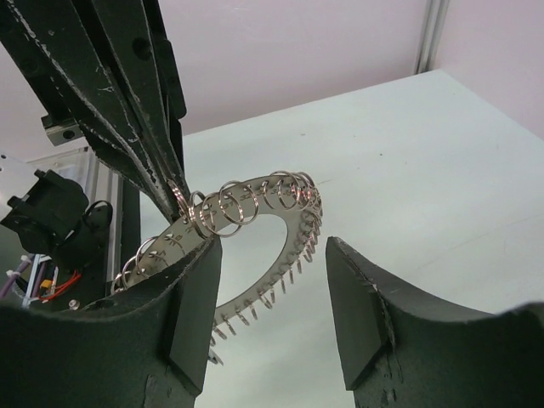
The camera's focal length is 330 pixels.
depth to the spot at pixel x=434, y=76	737 mm
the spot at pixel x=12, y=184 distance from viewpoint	378 mm
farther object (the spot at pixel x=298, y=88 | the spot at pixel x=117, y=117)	the spot at pixel x=298, y=88
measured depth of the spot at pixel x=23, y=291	492 mm
